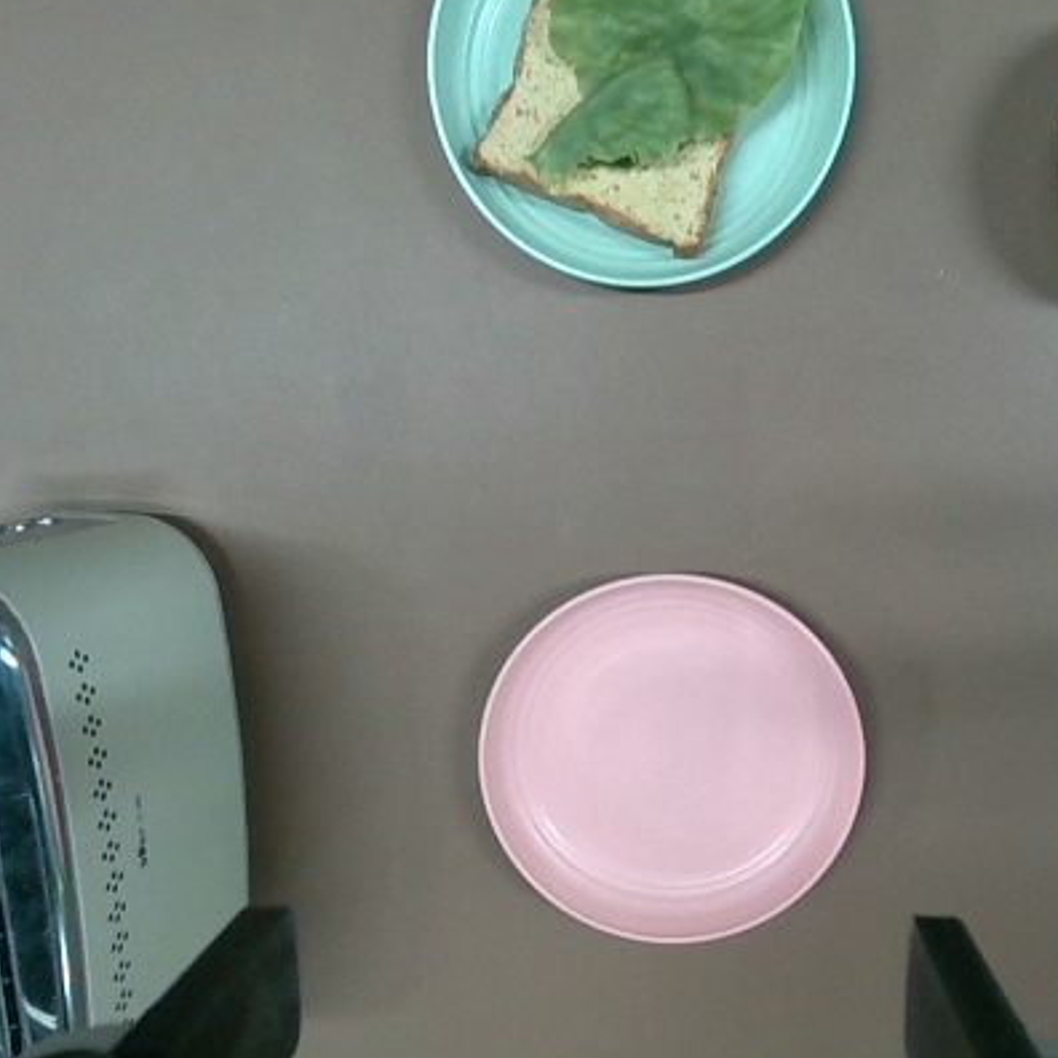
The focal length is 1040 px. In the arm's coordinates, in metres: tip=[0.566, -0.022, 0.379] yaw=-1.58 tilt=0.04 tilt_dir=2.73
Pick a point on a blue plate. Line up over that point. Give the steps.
Blue plate: pixel (784, 153)
Going straight down, the gripper lands at: (663, 609)
Error right in the image ≈ 0.063 m
Error up in the image ≈ 0.223 m
Image right, in the arm's axes = (cos(yaw), sin(yaw)) = (cos(-1.58), sin(-1.58)) = (-0.009, -1.000)
Image up, in the arm's axes = (-sin(yaw), cos(yaw)) = (1.000, -0.009)
Move = error right · image right + error up · image up = 0.063 · (-0.009, -1.000) + 0.223 · (1.000, -0.009) = (0.222, -0.065) m
Goal = tip + move = (0.566, -0.022) + (0.222, -0.065) = (0.788, -0.087) m
Distance to move = √(0.222² + (-0.065)²) = 0.231 m
Already lined up (within 0.02 m)? 0.231 ≥ 0.02, so no
